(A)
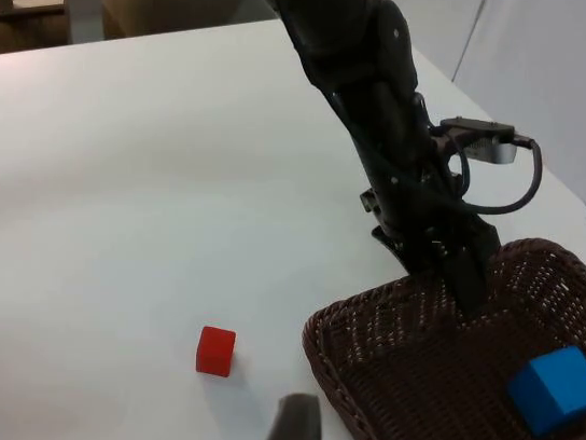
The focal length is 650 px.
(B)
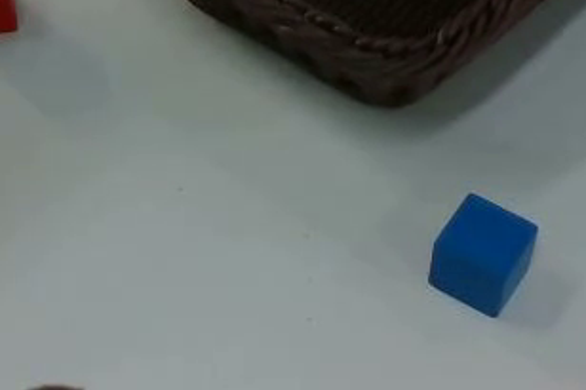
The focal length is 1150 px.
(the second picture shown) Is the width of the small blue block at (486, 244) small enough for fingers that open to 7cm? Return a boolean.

True

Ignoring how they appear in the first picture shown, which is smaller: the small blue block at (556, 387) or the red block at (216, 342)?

red block

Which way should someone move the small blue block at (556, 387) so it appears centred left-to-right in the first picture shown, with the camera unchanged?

left

